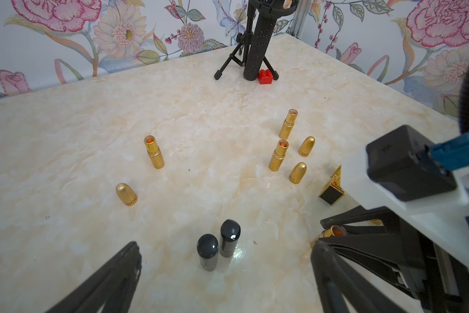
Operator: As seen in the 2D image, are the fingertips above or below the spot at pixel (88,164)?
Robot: below
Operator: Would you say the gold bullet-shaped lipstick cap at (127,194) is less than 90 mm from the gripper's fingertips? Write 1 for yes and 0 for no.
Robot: 0
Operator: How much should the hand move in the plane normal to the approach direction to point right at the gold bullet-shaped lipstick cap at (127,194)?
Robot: left 137 mm and down 71 mm
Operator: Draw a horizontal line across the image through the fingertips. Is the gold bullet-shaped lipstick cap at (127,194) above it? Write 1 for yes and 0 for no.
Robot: 1
